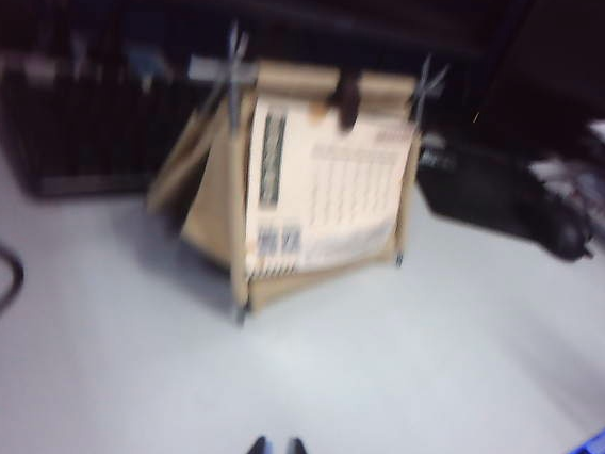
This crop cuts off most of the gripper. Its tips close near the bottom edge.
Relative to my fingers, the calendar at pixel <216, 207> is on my left.
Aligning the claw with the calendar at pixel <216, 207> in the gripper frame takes 0.064 meters left and 0.047 meters down.
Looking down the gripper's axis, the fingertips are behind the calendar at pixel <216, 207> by 0.222 meters.
